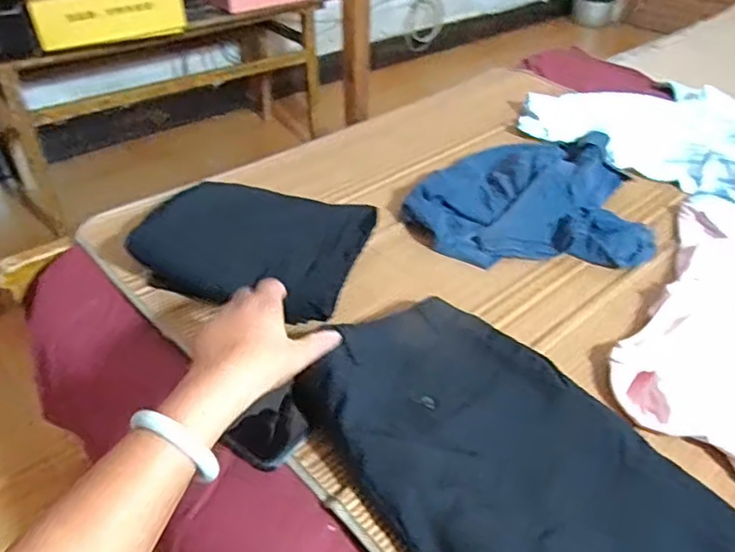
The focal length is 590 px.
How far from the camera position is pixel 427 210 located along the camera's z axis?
84.9cm

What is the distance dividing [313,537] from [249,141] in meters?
1.821

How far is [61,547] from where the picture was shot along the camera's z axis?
357mm

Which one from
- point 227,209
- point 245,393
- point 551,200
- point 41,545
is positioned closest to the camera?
point 41,545

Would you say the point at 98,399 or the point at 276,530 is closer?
the point at 276,530

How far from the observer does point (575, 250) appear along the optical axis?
80.8 centimetres

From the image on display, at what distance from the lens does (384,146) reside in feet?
3.448

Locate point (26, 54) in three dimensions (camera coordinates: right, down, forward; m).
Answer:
(-0.718, -0.466, 1.237)

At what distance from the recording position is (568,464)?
1.791 ft

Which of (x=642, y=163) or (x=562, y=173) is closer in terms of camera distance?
(x=562, y=173)

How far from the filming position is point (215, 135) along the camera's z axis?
6.760ft

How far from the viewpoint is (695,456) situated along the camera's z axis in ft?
1.857

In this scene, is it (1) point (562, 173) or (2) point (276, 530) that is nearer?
(2) point (276, 530)

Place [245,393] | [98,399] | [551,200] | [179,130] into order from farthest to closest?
1. [179,130]
2. [551,200]
3. [98,399]
4. [245,393]

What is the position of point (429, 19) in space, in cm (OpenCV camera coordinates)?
(26.6, -109.8, 251.7)

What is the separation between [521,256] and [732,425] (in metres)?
0.324

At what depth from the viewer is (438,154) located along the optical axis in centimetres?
102.5

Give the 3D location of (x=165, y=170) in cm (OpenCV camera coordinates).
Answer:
(-69.9, -36.6, 203.9)

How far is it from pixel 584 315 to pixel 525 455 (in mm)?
239

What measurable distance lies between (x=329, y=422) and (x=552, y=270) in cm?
40.0

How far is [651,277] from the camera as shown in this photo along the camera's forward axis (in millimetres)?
785

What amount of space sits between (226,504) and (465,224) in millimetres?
499

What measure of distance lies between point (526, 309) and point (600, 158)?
324 mm
